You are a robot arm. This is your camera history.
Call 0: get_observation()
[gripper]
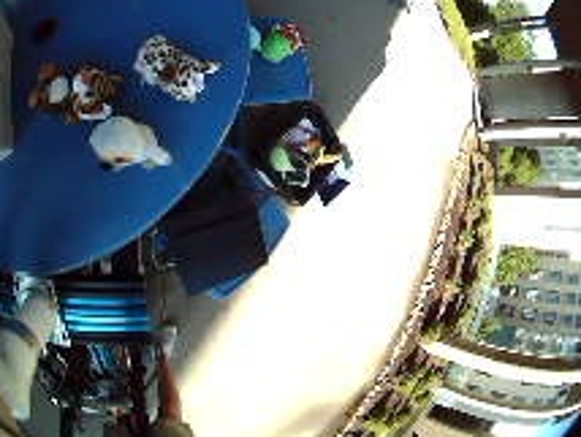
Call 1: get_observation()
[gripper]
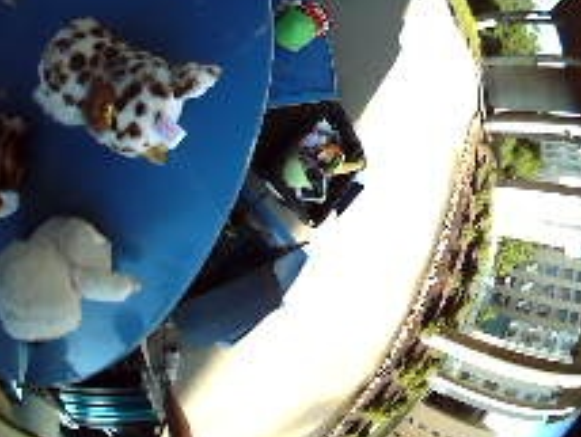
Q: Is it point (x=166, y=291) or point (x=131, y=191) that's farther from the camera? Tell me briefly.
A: Point (x=166, y=291) is further.
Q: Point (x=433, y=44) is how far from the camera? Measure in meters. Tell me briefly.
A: 2.52 m, roughly.
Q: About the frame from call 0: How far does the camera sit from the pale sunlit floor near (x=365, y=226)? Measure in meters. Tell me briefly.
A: Estimated at 1.94 m.
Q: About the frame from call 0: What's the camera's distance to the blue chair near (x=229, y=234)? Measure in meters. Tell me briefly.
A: I'd estimate 0.73 m.
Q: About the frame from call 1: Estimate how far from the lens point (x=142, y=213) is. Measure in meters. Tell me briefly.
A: 0.19 m.
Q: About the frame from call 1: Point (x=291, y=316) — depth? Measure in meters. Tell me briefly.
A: Approximately 1.34 m.
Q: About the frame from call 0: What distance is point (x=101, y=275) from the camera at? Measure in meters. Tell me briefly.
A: Roughly 0.35 m from the viewpoint.
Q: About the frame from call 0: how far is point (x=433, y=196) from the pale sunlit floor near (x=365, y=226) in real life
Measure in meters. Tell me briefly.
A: My estimate is 2.30 m.
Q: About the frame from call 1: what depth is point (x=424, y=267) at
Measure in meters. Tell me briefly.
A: Its depth is about 3.23 m.
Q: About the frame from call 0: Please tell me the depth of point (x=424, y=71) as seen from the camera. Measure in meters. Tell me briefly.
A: It's roughly 2.99 m from the lens.
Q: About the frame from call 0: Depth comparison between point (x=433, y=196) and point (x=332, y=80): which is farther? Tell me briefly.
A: Point (x=433, y=196) lies farther out.
